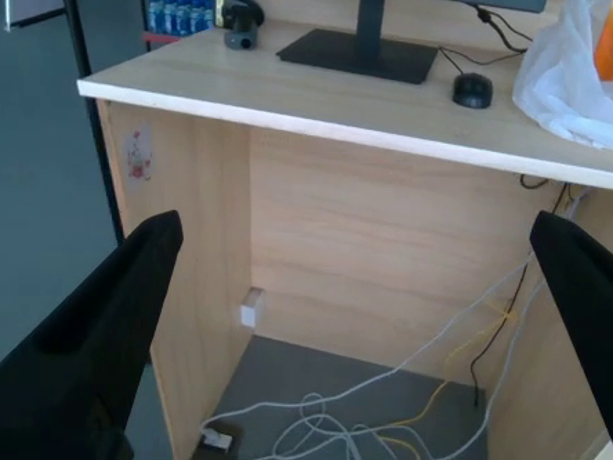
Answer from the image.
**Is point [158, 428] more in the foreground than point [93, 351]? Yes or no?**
no

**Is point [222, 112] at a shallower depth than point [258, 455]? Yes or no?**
yes

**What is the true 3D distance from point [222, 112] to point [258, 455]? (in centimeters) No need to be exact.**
90

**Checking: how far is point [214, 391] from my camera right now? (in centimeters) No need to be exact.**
118

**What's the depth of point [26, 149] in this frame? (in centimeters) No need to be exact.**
227

